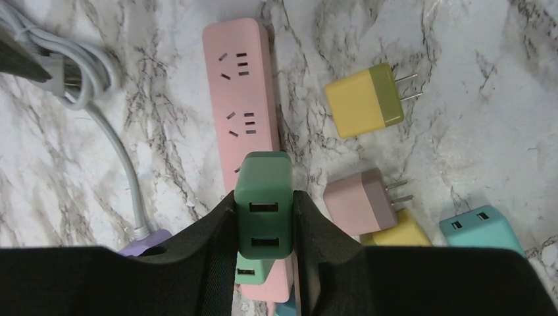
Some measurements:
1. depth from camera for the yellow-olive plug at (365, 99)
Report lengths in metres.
roughly 0.187 m
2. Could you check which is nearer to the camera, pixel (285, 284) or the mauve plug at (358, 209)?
the mauve plug at (358, 209)
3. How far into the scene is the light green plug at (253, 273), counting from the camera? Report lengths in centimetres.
roughly 19.2 cm
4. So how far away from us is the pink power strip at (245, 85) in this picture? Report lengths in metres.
roughly 0.205 m
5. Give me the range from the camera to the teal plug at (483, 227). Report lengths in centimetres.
roughly 19.2 cm
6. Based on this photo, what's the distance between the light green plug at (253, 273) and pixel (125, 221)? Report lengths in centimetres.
roughly 18.7 cm
